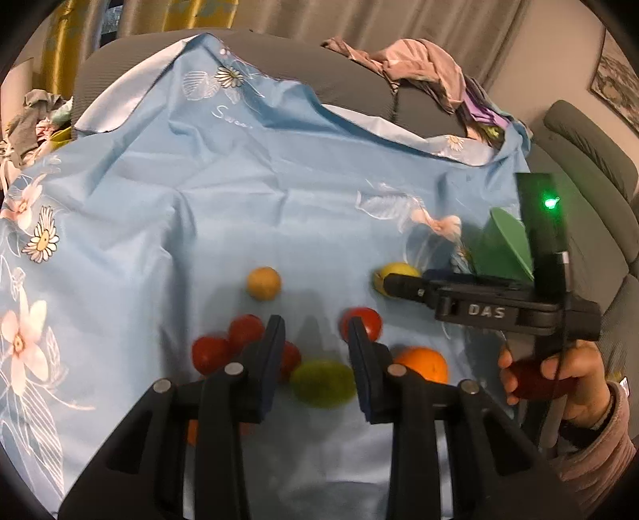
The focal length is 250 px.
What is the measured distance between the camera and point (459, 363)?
192 millimetres

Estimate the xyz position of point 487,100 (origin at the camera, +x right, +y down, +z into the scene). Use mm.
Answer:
(480, -464, 464)

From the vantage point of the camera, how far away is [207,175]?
0.227 m

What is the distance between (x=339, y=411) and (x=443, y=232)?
24.3 cm

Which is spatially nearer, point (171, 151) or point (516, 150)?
point (171, 151)

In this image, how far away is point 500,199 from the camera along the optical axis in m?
0.586

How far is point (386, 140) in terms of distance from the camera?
1.681 feet

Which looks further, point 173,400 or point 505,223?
point 505,223

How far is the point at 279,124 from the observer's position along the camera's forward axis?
420 mm

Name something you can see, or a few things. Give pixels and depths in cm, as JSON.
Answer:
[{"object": "light blue flowered cloth", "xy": [260, 192], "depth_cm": 22.1}, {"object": "round orange", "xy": [423, 362], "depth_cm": 14.9}, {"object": "small tan round fruit", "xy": [264, 283], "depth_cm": 17.4}, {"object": "small green oval fruit", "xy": [322, 383], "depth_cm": 12.5}, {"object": "tilted green plastic bowl", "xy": [503, 248], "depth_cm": 23.9}]

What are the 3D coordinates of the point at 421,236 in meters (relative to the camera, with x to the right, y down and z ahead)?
(0.118, -0.030, 0.270)

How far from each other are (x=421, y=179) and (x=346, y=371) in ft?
1.438

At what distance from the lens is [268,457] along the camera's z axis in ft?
0.362

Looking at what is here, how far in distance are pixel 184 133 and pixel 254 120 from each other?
157mm

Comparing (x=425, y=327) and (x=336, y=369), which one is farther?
(x=425, y=327)

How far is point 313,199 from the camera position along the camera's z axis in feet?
0.809

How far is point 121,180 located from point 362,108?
49.7 cm

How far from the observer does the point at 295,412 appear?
13.7 centimetres
